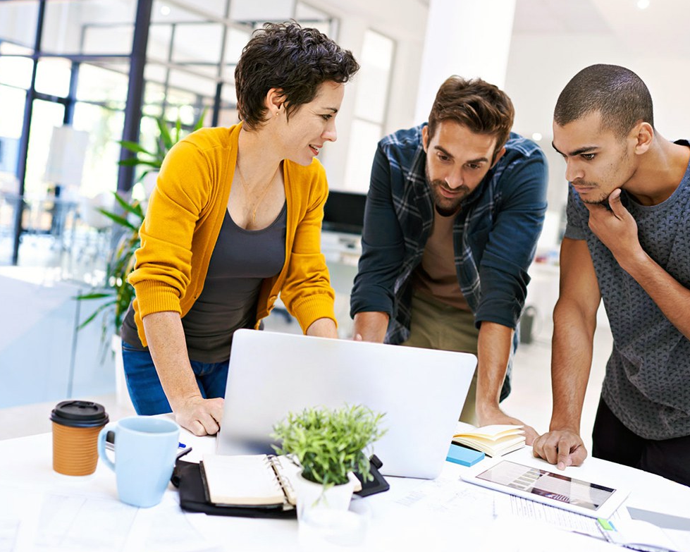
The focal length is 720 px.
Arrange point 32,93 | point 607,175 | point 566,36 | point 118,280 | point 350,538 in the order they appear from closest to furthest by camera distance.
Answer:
point 350,538 < point 607,175 < point 118,280 < point 32,93 < point 566,36

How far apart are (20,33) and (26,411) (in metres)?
5.10

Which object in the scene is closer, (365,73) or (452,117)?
(452,117)

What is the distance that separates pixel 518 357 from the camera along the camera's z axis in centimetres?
713

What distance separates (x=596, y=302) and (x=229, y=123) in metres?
6.92

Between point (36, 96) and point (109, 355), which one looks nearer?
point (109, 355)

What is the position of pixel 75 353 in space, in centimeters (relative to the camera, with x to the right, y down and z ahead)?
(-148, 43, 396)

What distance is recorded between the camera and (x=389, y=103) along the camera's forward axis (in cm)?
1102

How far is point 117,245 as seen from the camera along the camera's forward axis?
4191 millimetres

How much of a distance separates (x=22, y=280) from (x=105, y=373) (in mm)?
821

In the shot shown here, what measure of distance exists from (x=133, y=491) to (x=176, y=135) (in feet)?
10.2

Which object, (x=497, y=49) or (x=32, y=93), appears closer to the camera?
(x=497, y=49)

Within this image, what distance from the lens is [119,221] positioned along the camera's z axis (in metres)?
3.67

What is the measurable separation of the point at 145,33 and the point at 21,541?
282 inches

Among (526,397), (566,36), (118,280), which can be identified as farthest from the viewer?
(566,36)

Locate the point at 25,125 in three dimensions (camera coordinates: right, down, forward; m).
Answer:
(-3.24, -1.52, 7.30)

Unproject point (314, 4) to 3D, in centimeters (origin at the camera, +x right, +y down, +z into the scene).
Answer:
(-39, -348, 927)

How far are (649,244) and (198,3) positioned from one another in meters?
7.17

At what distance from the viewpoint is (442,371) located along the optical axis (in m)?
1.15

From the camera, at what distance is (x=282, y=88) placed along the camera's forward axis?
60.0 inches

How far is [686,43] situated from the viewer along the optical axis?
8.63m

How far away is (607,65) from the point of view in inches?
64.3

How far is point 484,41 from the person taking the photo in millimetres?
4162
